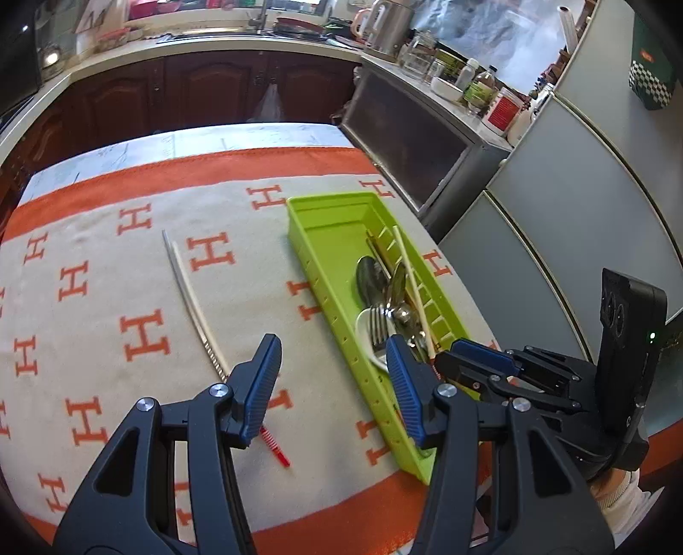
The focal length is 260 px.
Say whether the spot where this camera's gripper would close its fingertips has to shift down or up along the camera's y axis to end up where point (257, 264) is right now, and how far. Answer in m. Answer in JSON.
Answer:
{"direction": "up", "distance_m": 0.039}

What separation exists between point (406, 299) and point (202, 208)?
260 mm

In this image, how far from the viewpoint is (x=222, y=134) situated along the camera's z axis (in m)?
0.388

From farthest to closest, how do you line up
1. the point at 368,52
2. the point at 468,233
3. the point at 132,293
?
the point at 368,52
the point at 468,233
the point at 132,293

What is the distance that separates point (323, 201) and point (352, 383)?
0.193 metres

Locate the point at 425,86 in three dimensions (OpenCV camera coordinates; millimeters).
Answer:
(301, -600, 682)

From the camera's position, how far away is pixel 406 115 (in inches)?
28.52

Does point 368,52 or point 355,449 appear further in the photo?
point 368,52

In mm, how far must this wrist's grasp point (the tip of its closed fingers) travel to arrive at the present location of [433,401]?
65

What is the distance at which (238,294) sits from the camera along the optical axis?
238 mm

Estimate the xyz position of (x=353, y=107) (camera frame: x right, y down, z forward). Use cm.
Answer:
(7.6, -65.4, 93.1)

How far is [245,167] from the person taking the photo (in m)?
0.344

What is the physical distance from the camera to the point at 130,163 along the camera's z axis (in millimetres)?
292

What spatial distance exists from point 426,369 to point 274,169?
34.4cm

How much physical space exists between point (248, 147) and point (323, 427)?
40.5cm

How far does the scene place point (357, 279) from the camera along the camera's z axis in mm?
263

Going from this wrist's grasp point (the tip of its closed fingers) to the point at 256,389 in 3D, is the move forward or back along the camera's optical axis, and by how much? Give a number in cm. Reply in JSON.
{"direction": "back", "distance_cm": 4.9}

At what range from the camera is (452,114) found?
564mm

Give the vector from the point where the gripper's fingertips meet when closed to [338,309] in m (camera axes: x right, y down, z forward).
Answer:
(0.003, -0.001, 0.080)

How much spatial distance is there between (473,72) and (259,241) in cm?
93.0

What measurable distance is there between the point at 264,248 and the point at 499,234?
1.906ft

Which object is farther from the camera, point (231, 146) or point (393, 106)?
point (393, 106)

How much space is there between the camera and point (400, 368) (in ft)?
0.313

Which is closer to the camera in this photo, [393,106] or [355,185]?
[355,185]

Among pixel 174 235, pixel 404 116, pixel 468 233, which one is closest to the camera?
pixel 174 235

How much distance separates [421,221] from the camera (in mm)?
794

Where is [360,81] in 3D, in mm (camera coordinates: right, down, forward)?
(103, -741, 850)
